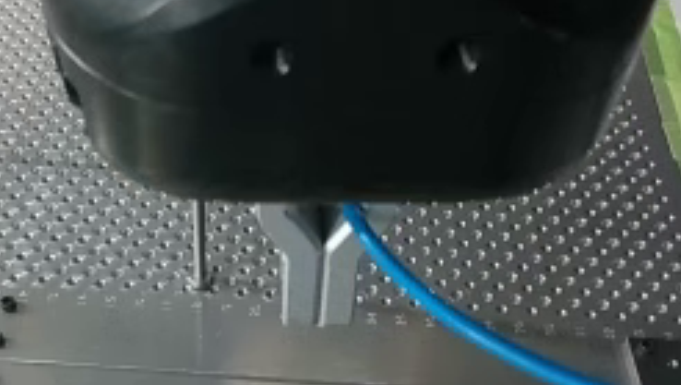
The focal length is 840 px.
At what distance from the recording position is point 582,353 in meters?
0.57

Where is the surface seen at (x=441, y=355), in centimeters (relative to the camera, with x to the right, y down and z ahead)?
(6.7, 10.8, 56.0)

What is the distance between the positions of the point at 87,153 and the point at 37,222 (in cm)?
8.3

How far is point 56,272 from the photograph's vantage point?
575 millimetres

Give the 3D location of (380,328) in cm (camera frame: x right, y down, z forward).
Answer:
(2.7, 9.2, 57.1)

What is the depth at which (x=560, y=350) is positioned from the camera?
0.57 m

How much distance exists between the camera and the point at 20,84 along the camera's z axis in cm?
71.8

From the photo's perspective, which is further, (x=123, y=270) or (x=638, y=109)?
(x=638, y=109)

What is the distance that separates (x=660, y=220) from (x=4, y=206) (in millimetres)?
500

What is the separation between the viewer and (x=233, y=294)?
22.74 inches

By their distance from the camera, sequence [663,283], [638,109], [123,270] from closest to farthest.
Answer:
[123,270] → [663,283] → [638,109]

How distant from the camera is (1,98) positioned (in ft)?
2.31

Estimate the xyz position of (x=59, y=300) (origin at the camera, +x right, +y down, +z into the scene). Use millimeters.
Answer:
(-192, 73, 558)

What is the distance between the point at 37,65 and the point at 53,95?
0.05m

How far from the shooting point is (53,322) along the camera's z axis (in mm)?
543

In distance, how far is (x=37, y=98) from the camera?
0.71 meters

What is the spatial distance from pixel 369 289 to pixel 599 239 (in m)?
0.18

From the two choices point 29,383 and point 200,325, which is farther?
point 200,325

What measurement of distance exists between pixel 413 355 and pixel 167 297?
172 millimetres

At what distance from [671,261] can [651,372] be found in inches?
4.35

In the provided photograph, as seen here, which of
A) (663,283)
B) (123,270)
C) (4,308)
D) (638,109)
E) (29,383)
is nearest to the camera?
(29,383)

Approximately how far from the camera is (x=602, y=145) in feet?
2.42

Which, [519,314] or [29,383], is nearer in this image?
[29,383]
